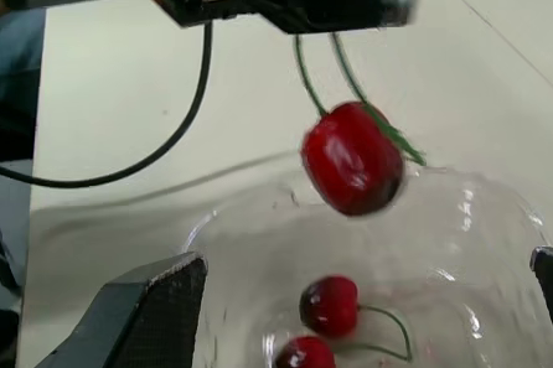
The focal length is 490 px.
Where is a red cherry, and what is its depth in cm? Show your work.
Position in the image: (353, 164)
Edge pixels: (320, 121), (385, 205)
Apparent size = sqrt((385 - 320)^2 + (205 - 121)^2) = 106 px
Real size: about 2.6 cm
Depth = focal length * real size / apparent size = 490 * 2.6 / 106 = 12.0 cm
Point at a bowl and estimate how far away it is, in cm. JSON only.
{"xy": [439, 259], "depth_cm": 27.9}
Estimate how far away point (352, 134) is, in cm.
11.3
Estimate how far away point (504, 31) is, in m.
0.412
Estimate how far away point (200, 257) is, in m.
0.101
